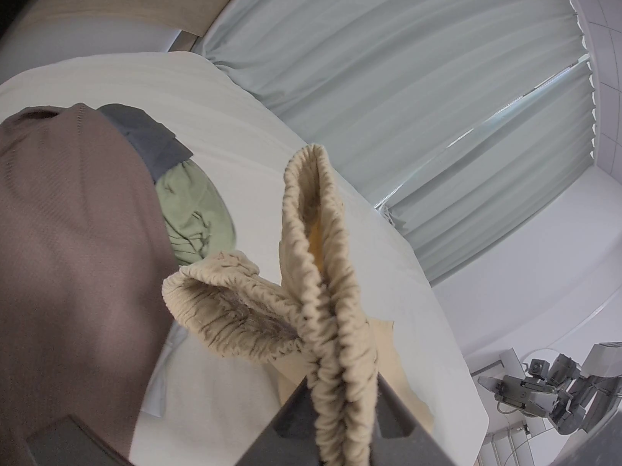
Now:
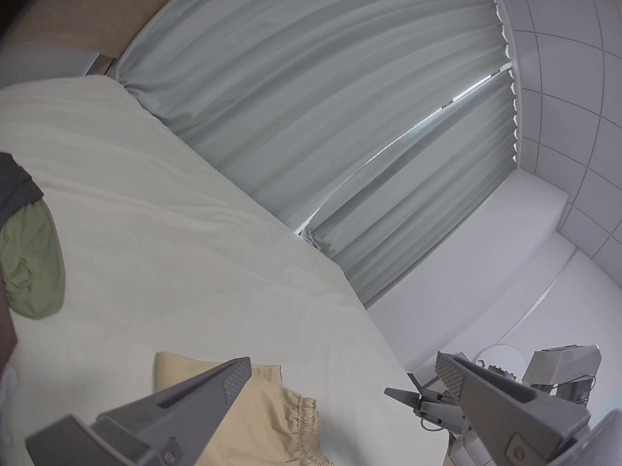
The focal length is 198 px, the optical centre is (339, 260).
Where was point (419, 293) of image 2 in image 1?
[482, 282]
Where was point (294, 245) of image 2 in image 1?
[377, 220]
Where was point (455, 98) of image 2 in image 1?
[537, 87]
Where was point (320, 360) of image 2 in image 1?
[410, 324]
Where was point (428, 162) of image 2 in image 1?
[508, 149]
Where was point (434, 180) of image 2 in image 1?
[512, 168]
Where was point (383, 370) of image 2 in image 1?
[449, 347]
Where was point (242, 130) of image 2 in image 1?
[333, 108]
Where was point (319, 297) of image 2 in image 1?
[401, 270]
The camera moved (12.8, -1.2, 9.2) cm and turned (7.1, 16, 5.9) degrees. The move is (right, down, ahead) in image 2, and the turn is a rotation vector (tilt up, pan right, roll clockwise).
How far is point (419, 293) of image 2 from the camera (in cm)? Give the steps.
Same point in image 1: (482, 282)
Lens distortion: too large to triangulate
Estimated depth ~ 203.4 cm
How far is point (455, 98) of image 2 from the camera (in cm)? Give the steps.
Same point in image 1: (537, 87)
Lens distortion: too large to triangulate
Estimated depth ~ 115.2 cm
